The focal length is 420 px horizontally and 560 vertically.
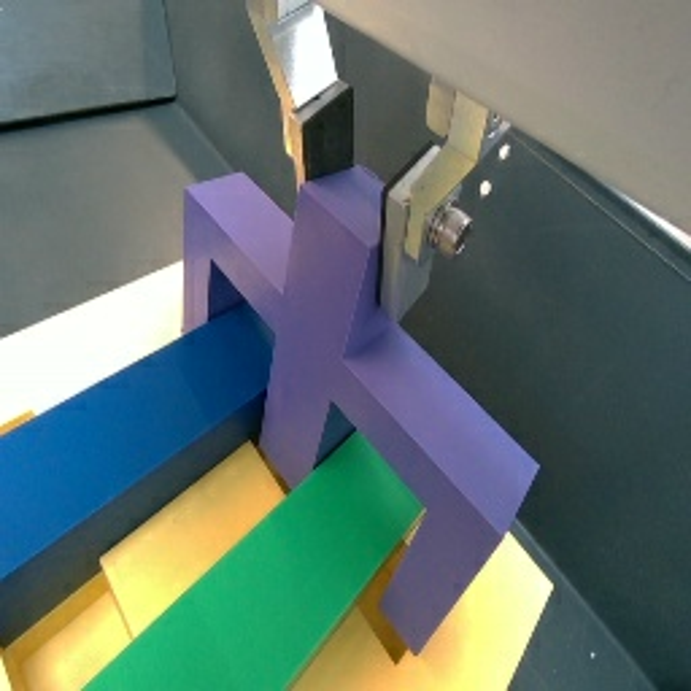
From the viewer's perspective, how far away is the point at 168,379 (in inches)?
6.84

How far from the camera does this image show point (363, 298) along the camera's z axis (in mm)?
133

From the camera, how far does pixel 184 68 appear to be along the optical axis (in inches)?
16.77

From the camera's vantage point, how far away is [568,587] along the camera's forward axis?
0.262 meters

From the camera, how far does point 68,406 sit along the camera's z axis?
0.157 metres

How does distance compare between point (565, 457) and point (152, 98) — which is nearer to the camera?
point (565, 457)

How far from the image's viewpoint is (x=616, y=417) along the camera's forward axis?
9.28 inches

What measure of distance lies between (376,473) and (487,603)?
6.9 cm

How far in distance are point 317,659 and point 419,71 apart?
10.42 inches

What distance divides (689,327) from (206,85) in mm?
409

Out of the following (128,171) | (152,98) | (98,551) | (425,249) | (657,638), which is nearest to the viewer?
(425,249)

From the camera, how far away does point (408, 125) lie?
0.291m

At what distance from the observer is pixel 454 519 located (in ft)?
0.422

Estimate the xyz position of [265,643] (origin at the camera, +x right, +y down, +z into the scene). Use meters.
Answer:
(-0.023, 0.071, 0.131)

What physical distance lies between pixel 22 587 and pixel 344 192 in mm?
141

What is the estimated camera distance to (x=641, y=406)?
22.8 cm

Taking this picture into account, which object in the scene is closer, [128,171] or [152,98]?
[128,171]

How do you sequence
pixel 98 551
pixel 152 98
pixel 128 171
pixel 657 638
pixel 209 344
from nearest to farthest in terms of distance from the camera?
pixel 98 551, pixel 209 344, pixel 657 638, pixel 128 171, pixel 152 98

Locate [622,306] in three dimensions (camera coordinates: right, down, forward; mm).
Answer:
(155, -16, 227)

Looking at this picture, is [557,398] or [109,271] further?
[109,271]

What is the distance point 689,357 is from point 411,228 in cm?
19.1

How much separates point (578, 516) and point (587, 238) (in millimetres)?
125

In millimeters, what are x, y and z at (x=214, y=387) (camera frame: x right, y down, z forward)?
(-52, 13, 178)
